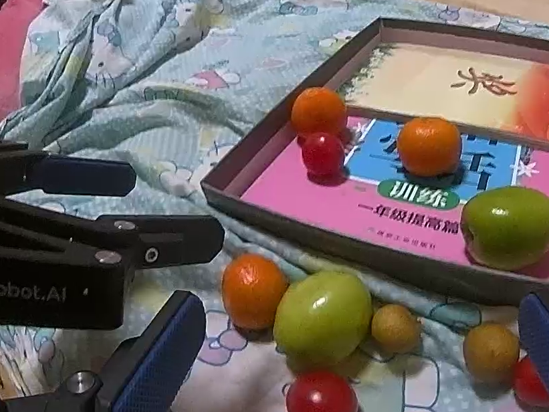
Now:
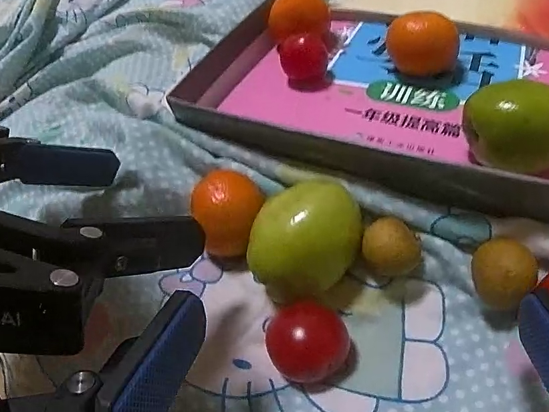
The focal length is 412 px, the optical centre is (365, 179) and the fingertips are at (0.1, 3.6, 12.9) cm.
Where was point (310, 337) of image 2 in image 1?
[324, 400]
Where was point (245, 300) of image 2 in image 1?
[267, 367]
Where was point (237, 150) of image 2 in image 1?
[264, 237]
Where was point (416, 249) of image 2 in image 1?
[417, 331]
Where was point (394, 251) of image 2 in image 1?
[398, 332]
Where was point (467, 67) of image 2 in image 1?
[468, 167]
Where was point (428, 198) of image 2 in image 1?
[428, 289]
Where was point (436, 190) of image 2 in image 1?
[435, 283]
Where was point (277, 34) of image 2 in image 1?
[299, 129]
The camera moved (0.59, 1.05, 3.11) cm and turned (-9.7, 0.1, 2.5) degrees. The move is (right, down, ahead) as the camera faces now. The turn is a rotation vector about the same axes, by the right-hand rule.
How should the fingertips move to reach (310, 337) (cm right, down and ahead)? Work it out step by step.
Same point in image 1: (324, 400)
Lens distortion: large, but it mostly cancels out here
Without the rotation = (324, 400) rotated by (9.7, -0.1, -2.5) degrees = (334, 318)
Parallax in x = 334 - 310 = 24 px
Pixels from centre = 334 - 365 = -31 px
Depth = (focal length · move right - pixels from centre · move ahead) / parallax = (412 · 0.59 - (-31) · 3.11) / 24 = (243.08 - (-96.41)) / 24 = 339.49 / 24 = 14.1 cm
Right of the camera ≈ -2.0 cm
Down from the camera ≈ 5.8 cm
Offset = (right, down, depth) - fingertips = (-2.0, 5.8, 14.1) - (0.1, 3.6, 12.9) = (-2.1, 2.2, 1.2) cm
Would the fingertips close on that exact spot? no
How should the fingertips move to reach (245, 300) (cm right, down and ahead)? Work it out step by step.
Same point in image 1: (267, 367)
Lens distortion: large, but it mostly cancels out here
Without the rotation = (267, 367) rotated by (9.7, -0.1, -2.5) degrees = (278, 292)
Parallax in x = 278 - 245 = 33 px
Pixels from centre = 278 - 365 = -87 px
Depth = (focal length · move right - pixels from centre · move ahead) / parallax = (412 · 0.59 - (-87) · 3.11) / 33 = (243.08 - (-270.57)) / 33 = 513.65 / 33 = 15.6 cm
Right of the camera ≈ -4.8 cm
Down from the camera ≈ 4.9 cm
Offset = (right, down, depth) - fingertips = (-4.8, 4.9, 15.6) - (0.1, 3.6, 12.9) = (-4.9, 1.3, 2.7) cm
Would the fingertips close on that exact spot? no
